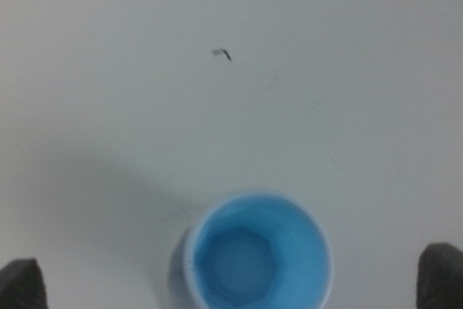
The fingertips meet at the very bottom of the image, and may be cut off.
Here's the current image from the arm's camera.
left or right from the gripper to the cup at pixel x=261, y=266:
right
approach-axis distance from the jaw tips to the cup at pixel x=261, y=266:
22.2 cm
